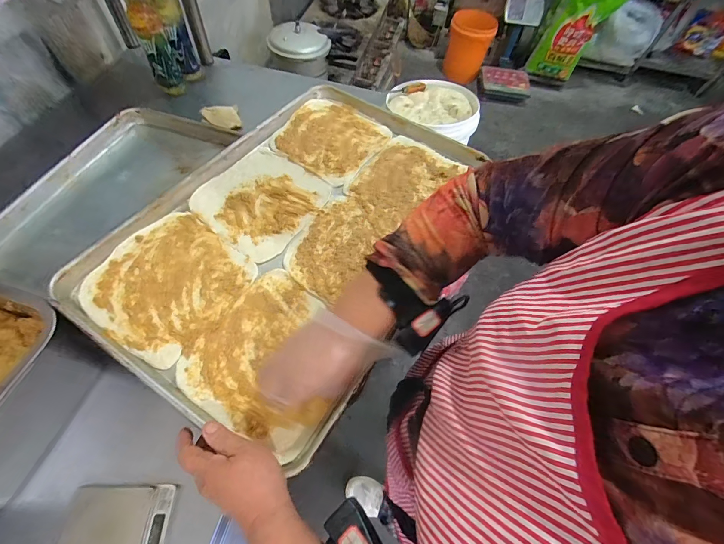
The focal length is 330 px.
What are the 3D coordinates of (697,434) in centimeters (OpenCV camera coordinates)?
(13.9, 6.7, 13.7)

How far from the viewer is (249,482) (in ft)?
0.979

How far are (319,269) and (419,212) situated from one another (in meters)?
0.190

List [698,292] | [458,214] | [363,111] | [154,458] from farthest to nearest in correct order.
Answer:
[363,111] > [154,458] > [458,214] > [698,292]

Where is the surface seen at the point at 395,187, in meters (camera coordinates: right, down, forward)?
(0.059, -0.149, 0.585)

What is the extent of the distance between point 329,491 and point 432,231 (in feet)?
3.489

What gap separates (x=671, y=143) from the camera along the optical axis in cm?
20.2

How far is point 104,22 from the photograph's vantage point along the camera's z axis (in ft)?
3.041

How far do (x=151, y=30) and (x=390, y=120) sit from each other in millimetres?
605

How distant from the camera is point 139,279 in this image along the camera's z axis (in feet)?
1.496

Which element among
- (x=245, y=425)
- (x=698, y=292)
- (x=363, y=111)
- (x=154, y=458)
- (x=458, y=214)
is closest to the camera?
(x=698, y=292)

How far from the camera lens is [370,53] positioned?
2.085 m

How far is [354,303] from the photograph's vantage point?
1.125ft

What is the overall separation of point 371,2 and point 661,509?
290.5 centimetres

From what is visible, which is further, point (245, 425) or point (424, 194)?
point (424, 194)

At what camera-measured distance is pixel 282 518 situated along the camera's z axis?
284 millimetres

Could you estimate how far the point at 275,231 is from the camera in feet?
1.686

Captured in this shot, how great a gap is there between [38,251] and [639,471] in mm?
714

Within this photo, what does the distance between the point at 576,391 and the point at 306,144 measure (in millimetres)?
578

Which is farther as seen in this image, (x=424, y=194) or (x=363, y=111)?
(x=363, y=111)

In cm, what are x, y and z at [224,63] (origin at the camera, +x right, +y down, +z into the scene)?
(-40.9, -62.0, 98.1)

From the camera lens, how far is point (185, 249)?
48.7 centimetres

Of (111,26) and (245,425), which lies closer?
(245,425)
